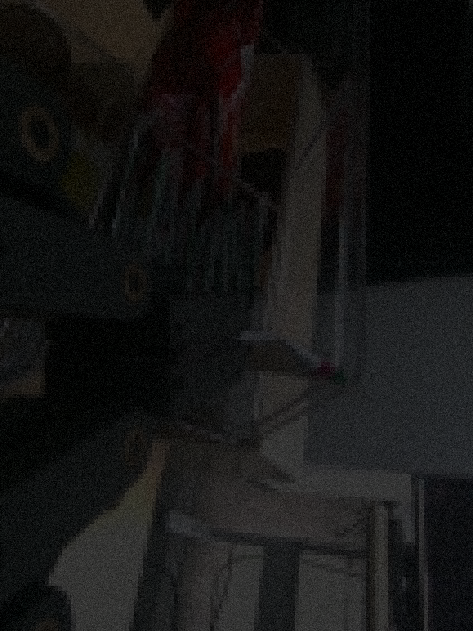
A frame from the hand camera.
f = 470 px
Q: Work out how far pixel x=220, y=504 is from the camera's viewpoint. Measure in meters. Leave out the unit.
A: 2.08
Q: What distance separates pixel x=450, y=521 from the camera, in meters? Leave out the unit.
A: 1.63
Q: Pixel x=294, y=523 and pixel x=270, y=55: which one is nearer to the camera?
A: pixel x=270, y=55
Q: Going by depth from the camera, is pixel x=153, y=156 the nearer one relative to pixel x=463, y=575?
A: Yes.
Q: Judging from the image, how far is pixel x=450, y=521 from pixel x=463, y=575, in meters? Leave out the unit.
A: 0.16
